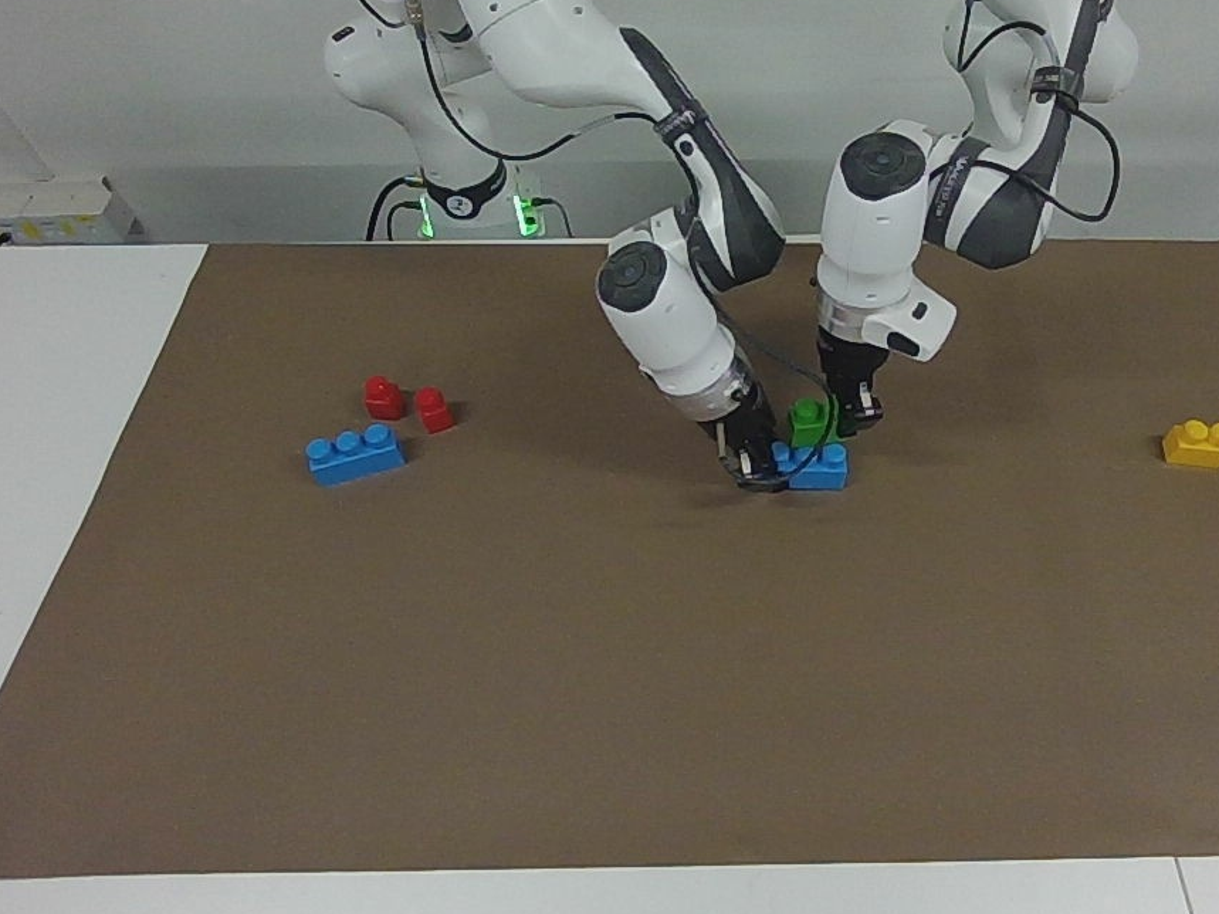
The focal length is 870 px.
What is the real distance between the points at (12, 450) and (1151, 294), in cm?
143.7
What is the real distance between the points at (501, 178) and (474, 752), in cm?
82.6
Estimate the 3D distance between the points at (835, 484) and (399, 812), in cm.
54.9
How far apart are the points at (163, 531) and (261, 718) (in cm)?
26.3
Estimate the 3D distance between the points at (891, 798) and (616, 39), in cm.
74.1
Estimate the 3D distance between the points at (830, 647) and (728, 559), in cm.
14.5
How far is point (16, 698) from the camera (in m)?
0.853
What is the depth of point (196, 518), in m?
0.972
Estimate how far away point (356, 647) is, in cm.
89.2
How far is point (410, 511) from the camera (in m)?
0.984
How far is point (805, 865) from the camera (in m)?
0.779
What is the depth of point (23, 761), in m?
0.821
